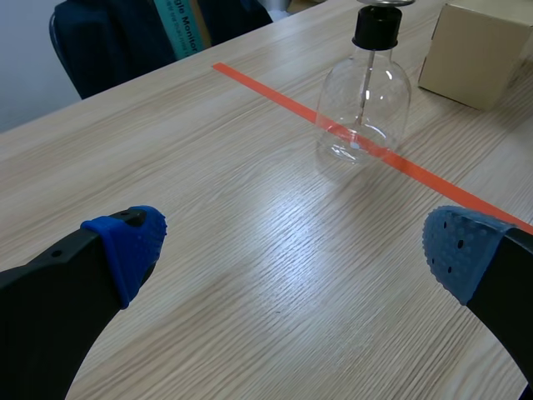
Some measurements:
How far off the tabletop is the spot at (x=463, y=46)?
6.5 centimeters
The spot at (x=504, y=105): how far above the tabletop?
0.0 centimeters
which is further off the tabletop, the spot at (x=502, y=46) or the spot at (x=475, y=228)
the spot at (x=475, y=228)
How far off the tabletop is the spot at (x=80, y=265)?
18.4 centimeters
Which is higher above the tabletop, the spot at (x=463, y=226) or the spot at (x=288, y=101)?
the spot at (x=463, y=226)
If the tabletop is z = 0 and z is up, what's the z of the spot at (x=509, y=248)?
17.4 centimeters
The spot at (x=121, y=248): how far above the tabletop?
17.6 centimeters
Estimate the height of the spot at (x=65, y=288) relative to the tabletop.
18.4 centimeters
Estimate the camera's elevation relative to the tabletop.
24.4 centimeters
